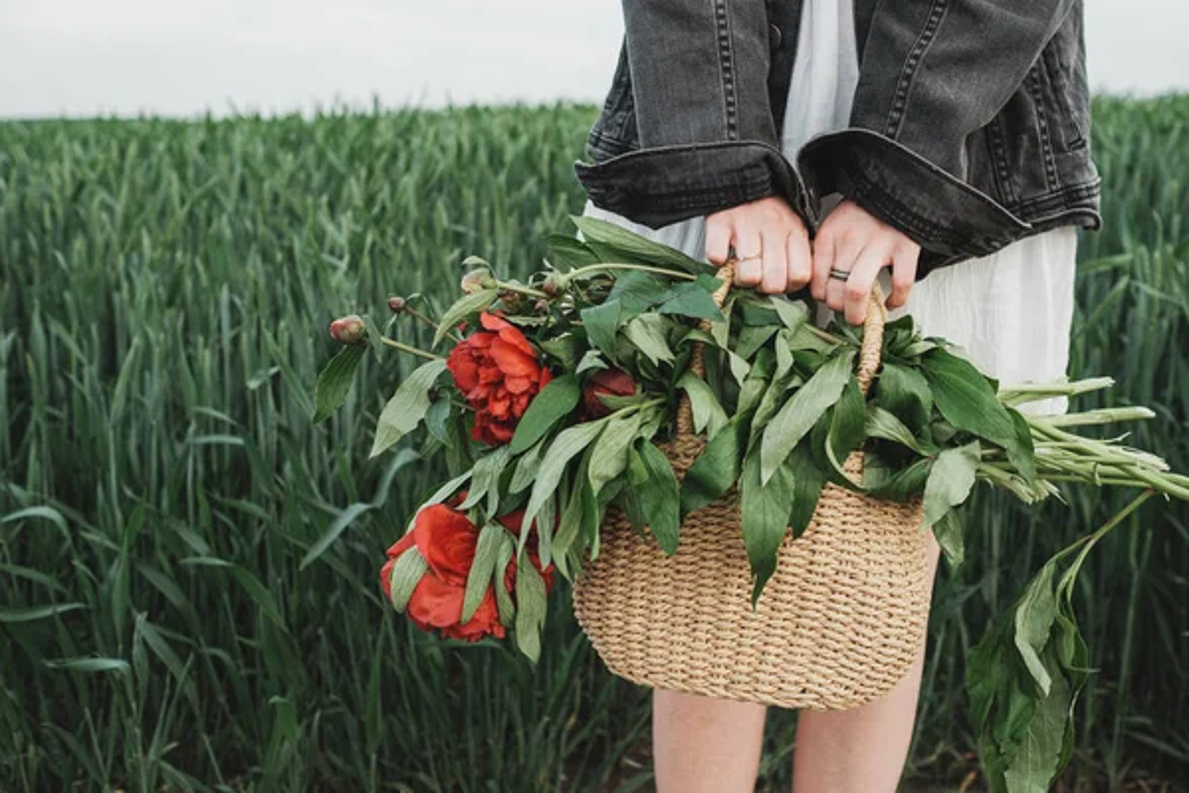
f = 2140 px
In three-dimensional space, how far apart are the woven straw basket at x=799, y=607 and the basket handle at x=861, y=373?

~19 cm

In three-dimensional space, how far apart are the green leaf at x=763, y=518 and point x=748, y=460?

~5 cm

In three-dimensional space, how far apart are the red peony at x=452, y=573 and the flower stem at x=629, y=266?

~28 cm

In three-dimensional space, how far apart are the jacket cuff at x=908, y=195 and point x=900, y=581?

~31 cm

